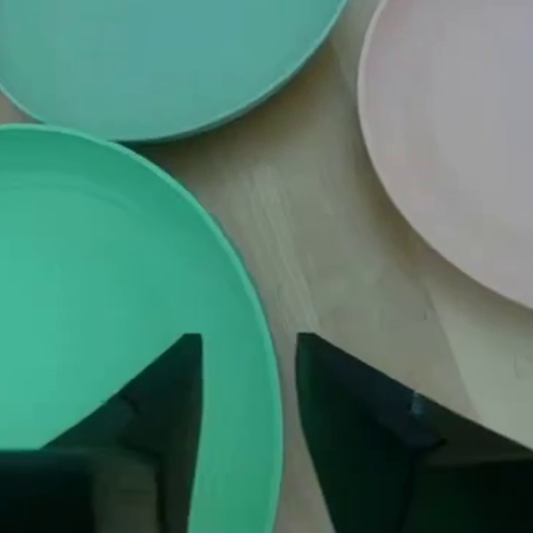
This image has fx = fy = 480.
Where's the pink plate at (515, 89) relative to you, gripper frame, all three ways, in inches? Positive means right and down and forward. (4.8, -2.2, 4.7)
Determine the left-right offset of the light green plate at (18, 261) from the fingertips. Use inches. Positive means right. -3.8
Report the distance the light green plate at (18, 261) lies ahead of the fingertips along the gripper's heading. Use inches. 4.6
